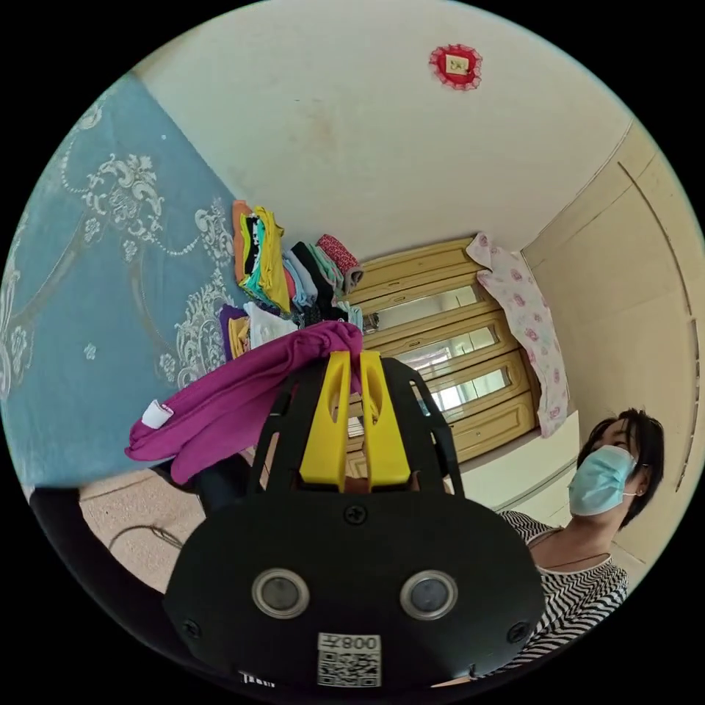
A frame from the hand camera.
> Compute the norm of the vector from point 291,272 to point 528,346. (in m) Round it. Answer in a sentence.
They're about 2.2 metres apart.
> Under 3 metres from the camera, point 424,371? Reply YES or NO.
YES
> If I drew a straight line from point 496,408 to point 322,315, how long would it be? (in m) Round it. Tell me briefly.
Estimated: 1.9 metres.
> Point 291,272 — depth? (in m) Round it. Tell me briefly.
Looks like 1.3 metres.
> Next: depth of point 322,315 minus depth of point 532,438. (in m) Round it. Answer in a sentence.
Depth difference is -0.4 metres.
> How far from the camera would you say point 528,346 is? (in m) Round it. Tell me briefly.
1.6 metres or so.
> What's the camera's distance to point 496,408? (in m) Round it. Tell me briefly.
1.8 metres, roughly.
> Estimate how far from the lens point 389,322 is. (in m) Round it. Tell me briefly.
Close to 2.0 metres.
